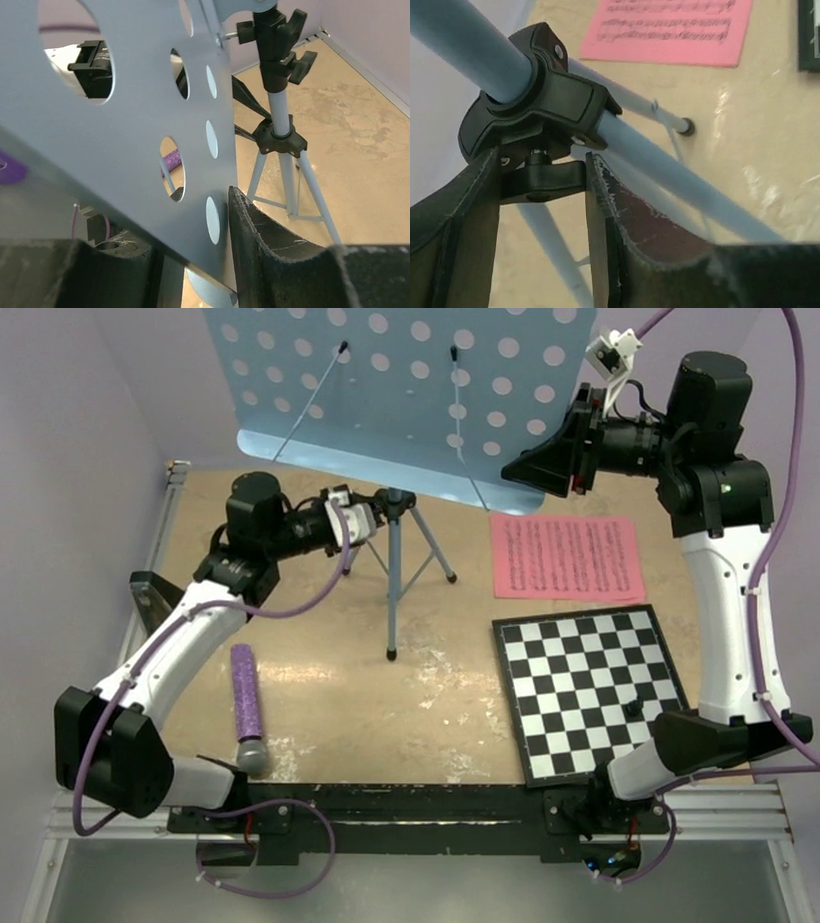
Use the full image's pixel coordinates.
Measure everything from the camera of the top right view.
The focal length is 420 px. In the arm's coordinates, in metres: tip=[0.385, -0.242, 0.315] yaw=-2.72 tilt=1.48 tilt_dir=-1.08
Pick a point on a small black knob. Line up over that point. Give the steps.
Small black knob: at (539, 175)
Spot straight below the gripper: (541, 161)
Error right in the image ≈ 0.001 m
Error up in the image ≈ -0.006 m
Image right, in the arm's axes = (cos(yaw), sin(yaw)) = (cos(-2.72), sin(-2.72)) = (-0.912, -0.409)
Image up, in the arm's axes = (-sin(yaw), cos(yaw)) = (0.409, -0.912)
Move = error right × image right + error up × image up = 0.001 × (-0.912, -0.409) + (-0.006) × (0.409, -0.912) = (-0.003, 0.005) m
Goal = tip + move = (0.385, -0.242) + (-0.003, 0.005) = (0.382, -0.237) m
Length of the move = √((-0.003)² + 0.005²) = 0.006 m
Lined up before the move (within 0.02 m)? 0.006 < 0.02, so yes
